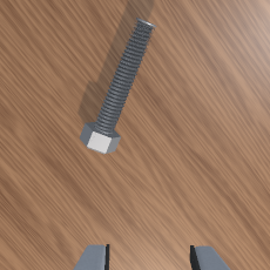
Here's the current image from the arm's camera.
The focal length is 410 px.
Question: How far away does point [111, 251] sit from the point where this was shot?
Answer: Approx. 349 millimetres

Question: What distance is the bolt located at [121, 84] from the camera at?
Answer: Approx. 288 millimetres

Question: Point [5, 35]: less than 730 millimetres from camera? (yes/no)
Answer: Yes

Question: Could you estimate how far point [64, 99] is from the camera?
Answer: Approx. 308 millimetres

